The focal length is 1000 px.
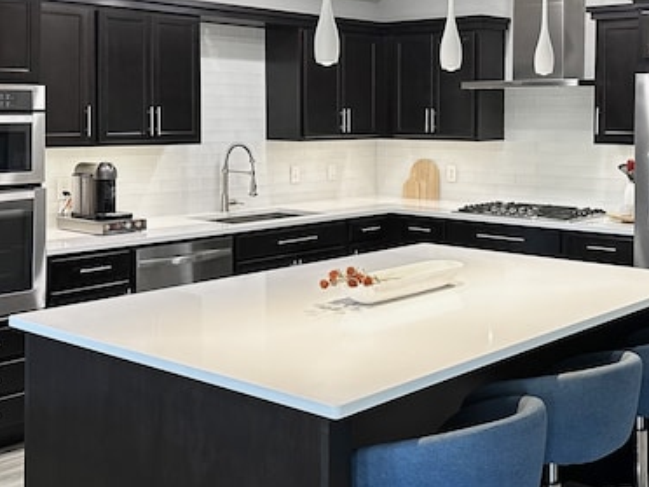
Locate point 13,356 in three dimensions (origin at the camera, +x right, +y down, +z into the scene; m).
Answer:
(-1.44, 0.52, 4.61)

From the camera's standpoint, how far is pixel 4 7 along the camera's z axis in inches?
176

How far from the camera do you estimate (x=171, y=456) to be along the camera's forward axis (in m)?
2.61

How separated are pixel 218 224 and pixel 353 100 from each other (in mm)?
1598

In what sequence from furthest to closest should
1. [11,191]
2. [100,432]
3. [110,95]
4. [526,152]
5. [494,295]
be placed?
1. [526,152]
2. [110,95]
3. [11,191]
4. [494,295]
5. [100,432]

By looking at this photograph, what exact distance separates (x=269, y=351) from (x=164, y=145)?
3.55 metres

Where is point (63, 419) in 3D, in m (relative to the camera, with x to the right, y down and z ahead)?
(-0.77, 0.52, 2.95)

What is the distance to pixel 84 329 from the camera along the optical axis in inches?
111

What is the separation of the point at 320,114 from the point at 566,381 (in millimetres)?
4113

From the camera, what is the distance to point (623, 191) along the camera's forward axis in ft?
20.3

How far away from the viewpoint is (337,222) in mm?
6331

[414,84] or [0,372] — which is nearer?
[0,372]

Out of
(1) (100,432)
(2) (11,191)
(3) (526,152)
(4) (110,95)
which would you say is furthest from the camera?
(3) (526,152)

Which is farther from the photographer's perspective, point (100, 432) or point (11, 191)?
point (11, 191)

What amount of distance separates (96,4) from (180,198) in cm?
135

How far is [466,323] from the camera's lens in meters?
2.94

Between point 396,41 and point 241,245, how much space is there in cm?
212

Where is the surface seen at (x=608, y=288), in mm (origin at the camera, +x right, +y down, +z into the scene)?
(1006, 161, 3538)

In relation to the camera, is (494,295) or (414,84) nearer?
(494,295)

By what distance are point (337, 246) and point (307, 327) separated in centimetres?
344

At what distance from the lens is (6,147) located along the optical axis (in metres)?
4.50

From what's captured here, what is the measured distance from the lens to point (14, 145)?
4.53 metres

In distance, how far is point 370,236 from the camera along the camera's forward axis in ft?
21.5
